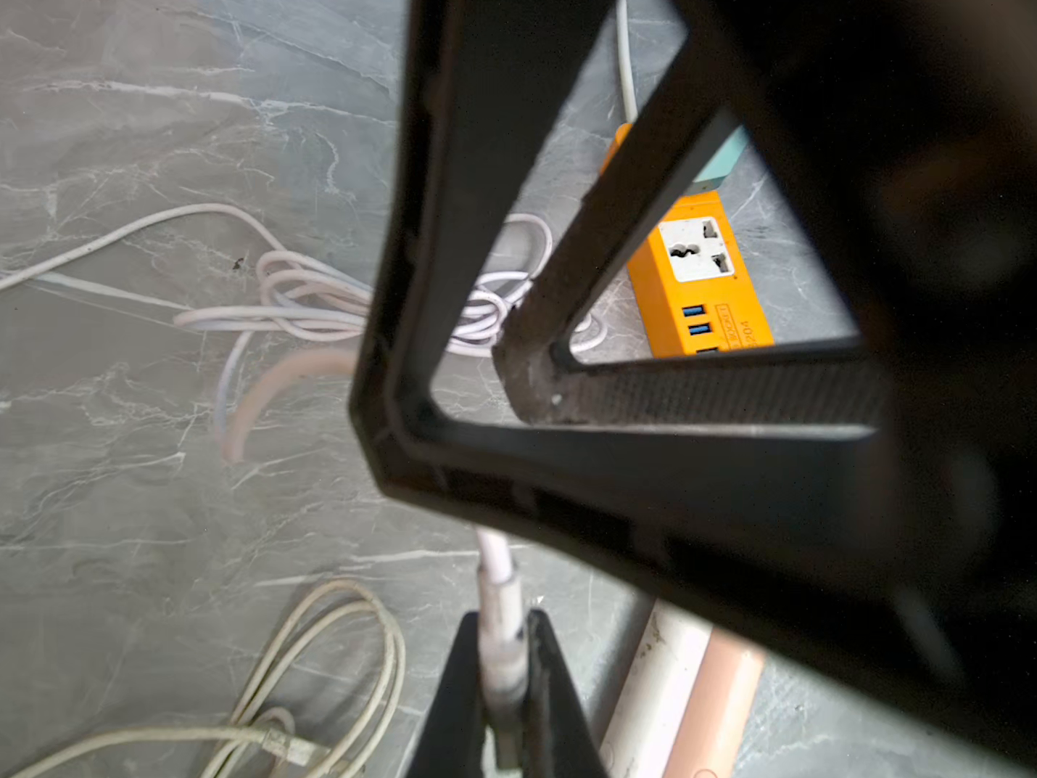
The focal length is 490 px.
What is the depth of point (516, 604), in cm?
7.8
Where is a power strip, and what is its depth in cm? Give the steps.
Position in the image: (693, 287)
Opposite edges: (636, 297), (744, 265)
Span in the image = sqrt((744 - 636)^2 + (297 - 265)^2) = 113 px
Real span ≈ 5.7 cm
Distance from the camera = focal length * real span / span in the image = 490 * 5.7 / 113 = 24.7 cm
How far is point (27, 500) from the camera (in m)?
0.211
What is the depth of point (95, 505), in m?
0.213
